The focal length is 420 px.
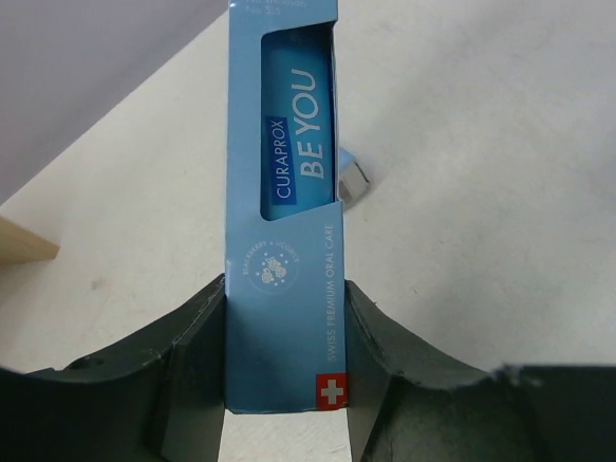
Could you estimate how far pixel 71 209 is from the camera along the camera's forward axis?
48.6cm

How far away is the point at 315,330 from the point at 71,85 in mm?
582

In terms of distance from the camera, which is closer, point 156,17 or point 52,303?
point 52,303

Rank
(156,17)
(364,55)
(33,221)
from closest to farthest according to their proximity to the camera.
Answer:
(364,55)
(33,221)
(156,17)

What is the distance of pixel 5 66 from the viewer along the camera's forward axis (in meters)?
0.50

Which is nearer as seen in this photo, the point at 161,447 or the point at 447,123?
the point at 161,447

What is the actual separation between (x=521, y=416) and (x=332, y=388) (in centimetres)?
8.9

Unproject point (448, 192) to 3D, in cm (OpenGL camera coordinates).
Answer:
(10.0, 2.7, -29.9)

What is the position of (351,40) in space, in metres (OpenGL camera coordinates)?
(0.044, 0.195, -0.429)

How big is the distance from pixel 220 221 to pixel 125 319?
0.399 ft

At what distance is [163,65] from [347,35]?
0.988 ft

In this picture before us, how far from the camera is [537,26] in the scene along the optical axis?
0.34 metres

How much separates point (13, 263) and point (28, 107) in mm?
212

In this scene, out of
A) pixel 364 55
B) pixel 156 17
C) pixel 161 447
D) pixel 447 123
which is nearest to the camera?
pixel 161 447

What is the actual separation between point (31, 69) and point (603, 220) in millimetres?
622

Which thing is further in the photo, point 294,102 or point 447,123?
point 447,123

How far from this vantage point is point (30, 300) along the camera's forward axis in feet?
1.42

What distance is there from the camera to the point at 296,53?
0.14 metres

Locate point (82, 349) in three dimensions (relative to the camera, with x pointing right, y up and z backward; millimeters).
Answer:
(-204, -107, -368)

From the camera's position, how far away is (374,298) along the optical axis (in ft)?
0.93

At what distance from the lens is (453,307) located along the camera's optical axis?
0.849 feet

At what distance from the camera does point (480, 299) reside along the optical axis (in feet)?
0.83

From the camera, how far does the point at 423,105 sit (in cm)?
34.9
